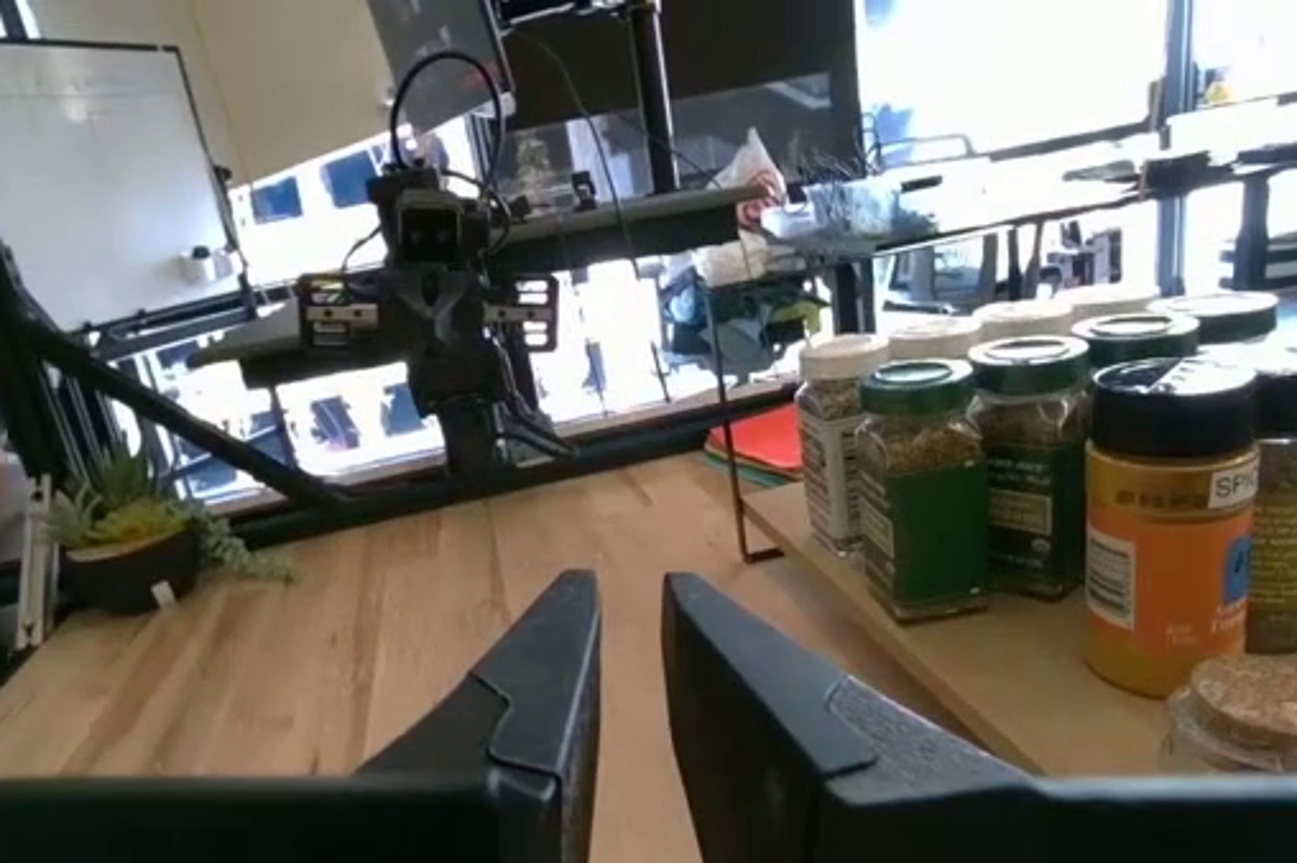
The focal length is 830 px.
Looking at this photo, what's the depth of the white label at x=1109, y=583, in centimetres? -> 29.9
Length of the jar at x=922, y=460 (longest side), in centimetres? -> 11.5
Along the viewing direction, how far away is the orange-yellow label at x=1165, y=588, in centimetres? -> 28.5
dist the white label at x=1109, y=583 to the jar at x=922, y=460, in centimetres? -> 8.7
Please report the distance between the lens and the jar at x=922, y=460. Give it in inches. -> 14.2
